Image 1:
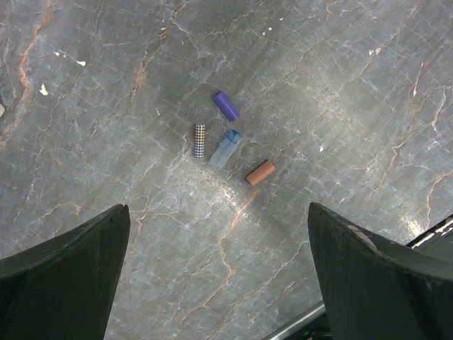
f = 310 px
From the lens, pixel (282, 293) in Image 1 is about 37.1cm away.
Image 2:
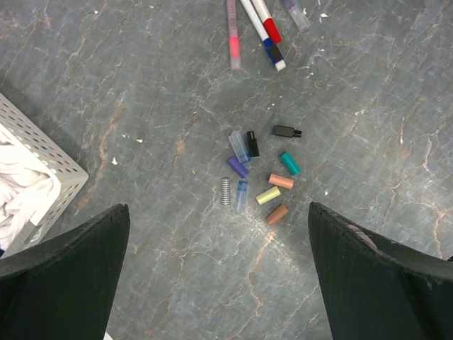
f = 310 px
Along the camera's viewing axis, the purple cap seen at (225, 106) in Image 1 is 30.2cm out.
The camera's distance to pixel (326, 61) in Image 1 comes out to 30.6cm.
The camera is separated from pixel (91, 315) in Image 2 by 10.3cm.
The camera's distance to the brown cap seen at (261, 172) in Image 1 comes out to 32.2cm.
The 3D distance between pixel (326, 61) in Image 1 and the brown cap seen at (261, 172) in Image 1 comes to 12.8cm.
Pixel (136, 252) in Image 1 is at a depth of 34.6cm.
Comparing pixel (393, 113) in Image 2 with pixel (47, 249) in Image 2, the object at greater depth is pixel (393, 113) in Image 2.
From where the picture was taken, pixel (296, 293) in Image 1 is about 37.2cm away.
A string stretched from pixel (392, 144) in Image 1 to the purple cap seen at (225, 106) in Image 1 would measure 18.6cm.
